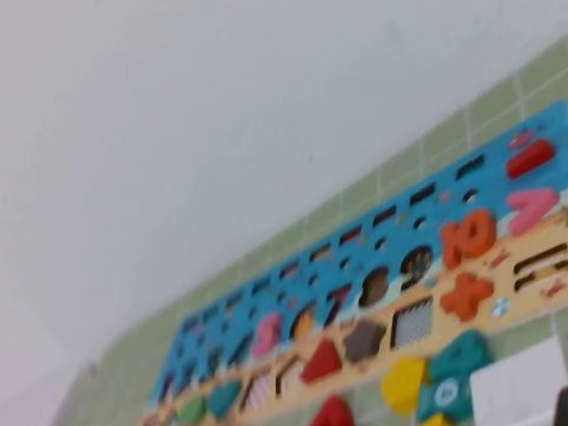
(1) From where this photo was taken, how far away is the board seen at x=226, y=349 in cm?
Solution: 65.6
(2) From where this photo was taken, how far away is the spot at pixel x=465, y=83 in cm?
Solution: 61.0
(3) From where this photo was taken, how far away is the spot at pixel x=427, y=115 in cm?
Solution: 63.5
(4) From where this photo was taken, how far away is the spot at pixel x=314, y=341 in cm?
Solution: 55.0
